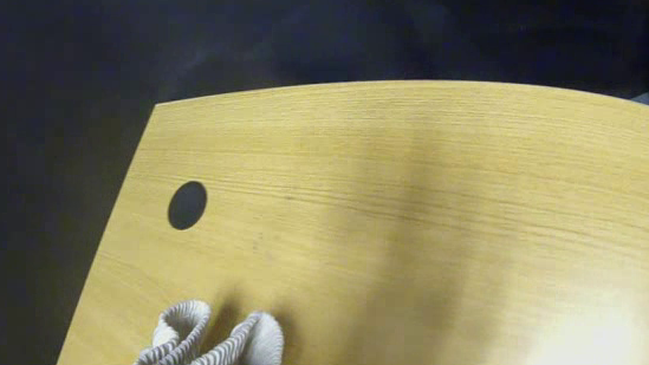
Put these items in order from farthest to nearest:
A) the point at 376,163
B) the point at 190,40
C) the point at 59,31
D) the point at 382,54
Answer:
the point at 382,54 > the point at 190,40 > the point at 59,31 > the point at 376,163

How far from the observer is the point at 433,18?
1.787 feet

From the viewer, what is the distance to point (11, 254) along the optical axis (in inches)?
11.24

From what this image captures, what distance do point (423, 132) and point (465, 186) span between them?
48 millimetres

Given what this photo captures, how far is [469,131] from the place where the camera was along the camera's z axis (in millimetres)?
219

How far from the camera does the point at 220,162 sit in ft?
1.012

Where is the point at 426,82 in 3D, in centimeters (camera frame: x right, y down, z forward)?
(7.6, -7.7, 25.1)

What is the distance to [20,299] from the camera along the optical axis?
0.963 feet

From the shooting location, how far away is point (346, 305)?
0.198m

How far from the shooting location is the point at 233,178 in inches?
11.37

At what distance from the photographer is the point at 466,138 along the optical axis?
0.217 m

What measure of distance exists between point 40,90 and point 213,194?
227 millimetres

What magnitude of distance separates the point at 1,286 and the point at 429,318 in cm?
40.3

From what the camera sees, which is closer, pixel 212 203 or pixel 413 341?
pixel 413 341

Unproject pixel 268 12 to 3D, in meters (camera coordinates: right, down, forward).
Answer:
(-0.053, -0.272, 0.489)

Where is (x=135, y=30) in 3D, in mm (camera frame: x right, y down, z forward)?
(-209, -225, 396)

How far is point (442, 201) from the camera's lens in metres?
0.206

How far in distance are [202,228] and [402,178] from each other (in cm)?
15.9

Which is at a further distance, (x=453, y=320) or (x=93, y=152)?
(x=93, y=152)

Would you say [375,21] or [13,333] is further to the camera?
[375,21]

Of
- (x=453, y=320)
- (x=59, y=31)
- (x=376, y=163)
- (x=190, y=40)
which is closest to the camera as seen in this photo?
(x=453, y=320)

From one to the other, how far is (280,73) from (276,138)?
29.5cm

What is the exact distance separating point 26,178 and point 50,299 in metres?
0.166
